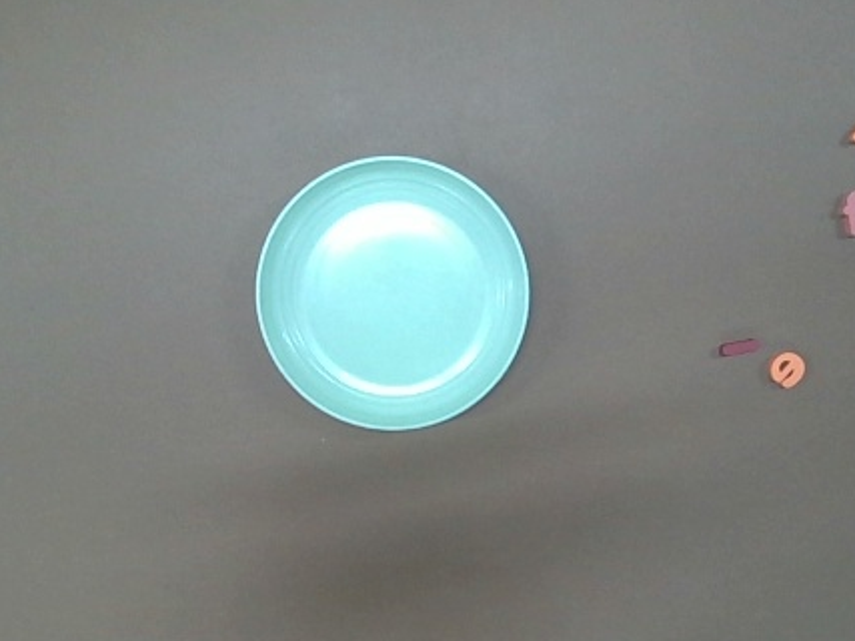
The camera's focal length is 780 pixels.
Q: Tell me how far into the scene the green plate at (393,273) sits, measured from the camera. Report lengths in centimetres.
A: 57.8 centimetres
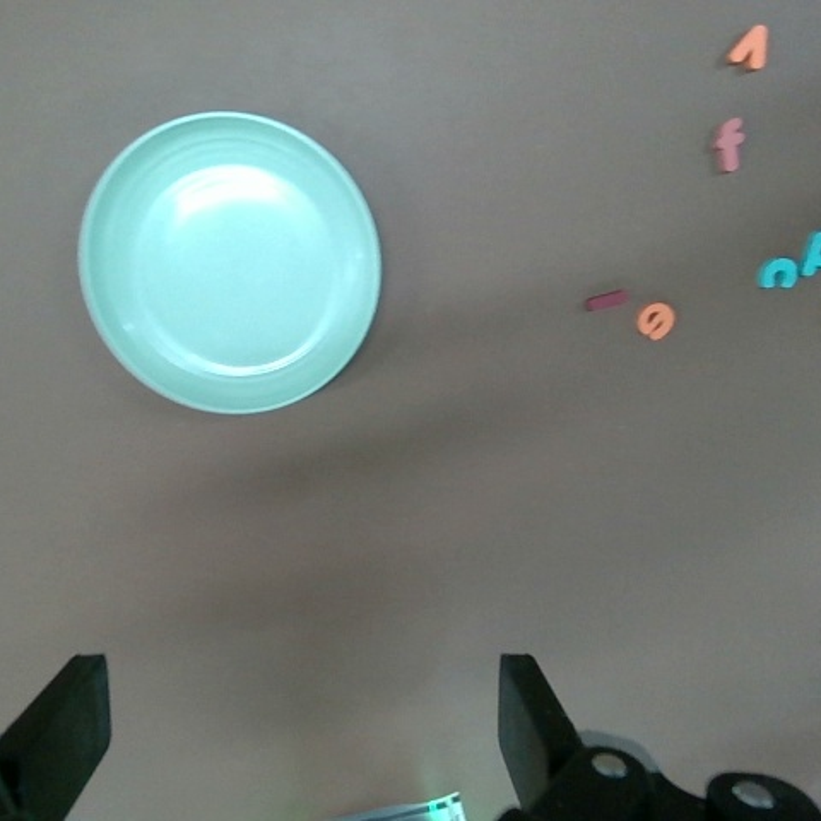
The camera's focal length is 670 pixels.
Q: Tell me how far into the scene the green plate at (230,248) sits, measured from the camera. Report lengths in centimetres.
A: 45.4 centimetres
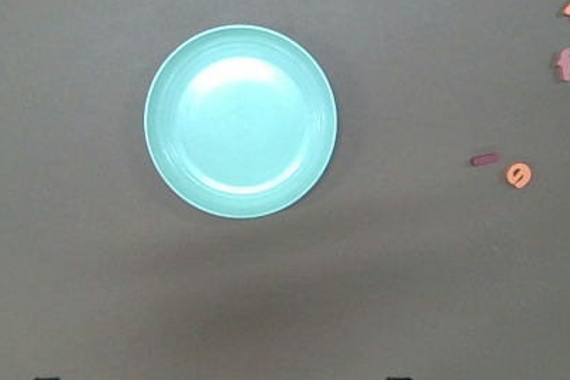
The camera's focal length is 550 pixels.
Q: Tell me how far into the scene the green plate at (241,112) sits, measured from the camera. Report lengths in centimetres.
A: 57.8 centimetres
